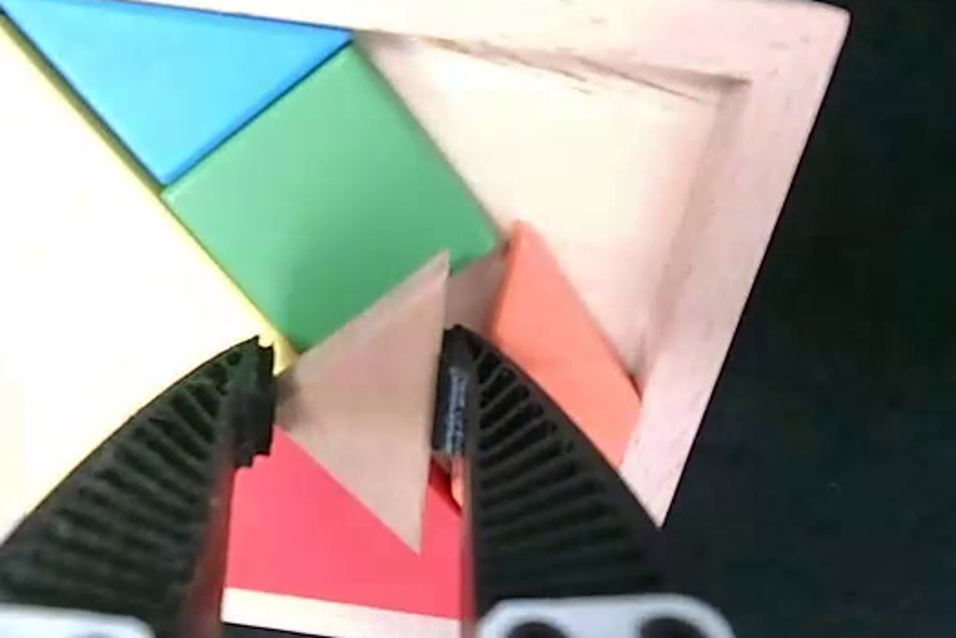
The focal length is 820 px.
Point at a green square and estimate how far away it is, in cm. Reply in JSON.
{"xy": [330, 201], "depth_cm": 12.1}
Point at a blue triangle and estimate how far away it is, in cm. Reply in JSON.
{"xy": [166, 66], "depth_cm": 11.5}
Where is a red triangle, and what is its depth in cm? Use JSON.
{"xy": [312, 527], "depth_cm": 14.7}
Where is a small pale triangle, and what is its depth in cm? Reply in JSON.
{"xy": [372, 418], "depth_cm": 11.8}
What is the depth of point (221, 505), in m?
0.096
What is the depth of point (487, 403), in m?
0.110
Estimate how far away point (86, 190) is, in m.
0.128
